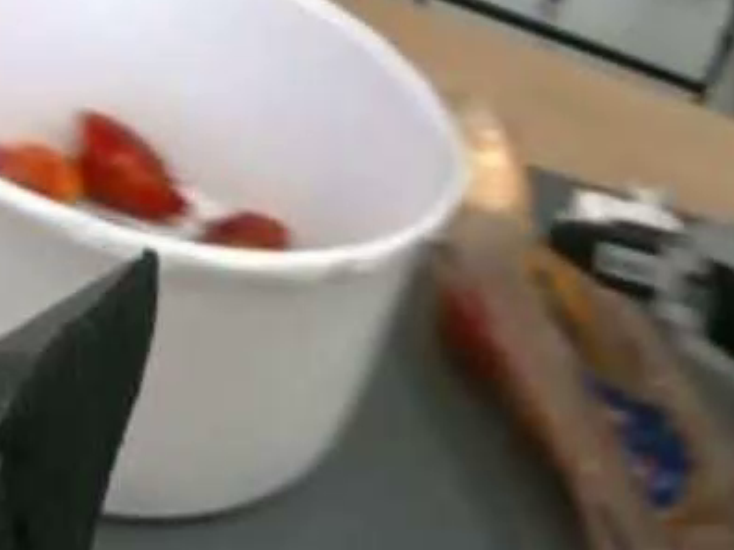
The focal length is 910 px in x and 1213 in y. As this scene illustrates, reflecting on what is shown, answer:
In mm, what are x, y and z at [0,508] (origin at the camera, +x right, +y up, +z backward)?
(-35, -17, -89)

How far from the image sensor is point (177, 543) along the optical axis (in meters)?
0.300

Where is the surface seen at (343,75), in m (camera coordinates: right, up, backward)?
(-0.009, 0.068, -0.411)

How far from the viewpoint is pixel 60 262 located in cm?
23.9

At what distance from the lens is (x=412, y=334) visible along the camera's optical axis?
0.435 m

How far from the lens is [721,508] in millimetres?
364

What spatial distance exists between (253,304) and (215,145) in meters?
0.184

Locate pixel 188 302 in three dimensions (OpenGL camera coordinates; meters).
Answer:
(-0.048, -0.006, -0.250)

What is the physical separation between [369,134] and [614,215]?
0.222m

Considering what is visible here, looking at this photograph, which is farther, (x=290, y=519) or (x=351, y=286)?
(x=290, y=519)

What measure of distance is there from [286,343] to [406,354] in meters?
0.154

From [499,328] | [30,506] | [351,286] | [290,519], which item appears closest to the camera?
[30,506]

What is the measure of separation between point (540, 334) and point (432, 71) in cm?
37.6

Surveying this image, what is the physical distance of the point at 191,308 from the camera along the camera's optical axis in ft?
0.824

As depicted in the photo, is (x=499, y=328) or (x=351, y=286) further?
(x=499, y=328)

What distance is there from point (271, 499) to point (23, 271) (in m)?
0.119

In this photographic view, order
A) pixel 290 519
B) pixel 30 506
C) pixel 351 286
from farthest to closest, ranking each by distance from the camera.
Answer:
pixel 290 519 → pixel 351 286 → pixel 30 506

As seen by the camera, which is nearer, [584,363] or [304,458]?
[304,458]

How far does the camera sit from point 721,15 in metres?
3.528

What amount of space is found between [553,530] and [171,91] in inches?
8.96

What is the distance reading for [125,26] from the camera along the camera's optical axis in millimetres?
417

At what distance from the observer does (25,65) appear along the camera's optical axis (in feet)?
1.290

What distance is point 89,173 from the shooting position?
0.403 meters
